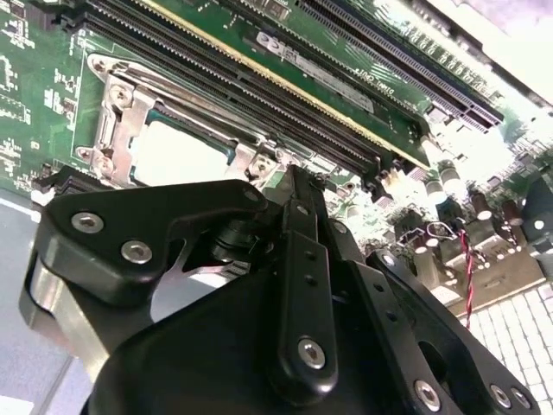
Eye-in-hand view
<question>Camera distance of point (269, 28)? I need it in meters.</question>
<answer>0.118</answer>
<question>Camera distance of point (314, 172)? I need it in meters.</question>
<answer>0.169</answer>
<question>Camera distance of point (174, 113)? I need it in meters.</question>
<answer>0.151</answer>
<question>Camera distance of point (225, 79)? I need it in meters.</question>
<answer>0.136</answer>
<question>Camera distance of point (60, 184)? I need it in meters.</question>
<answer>0.184</answer>
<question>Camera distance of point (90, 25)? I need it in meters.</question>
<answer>0.126</answer>
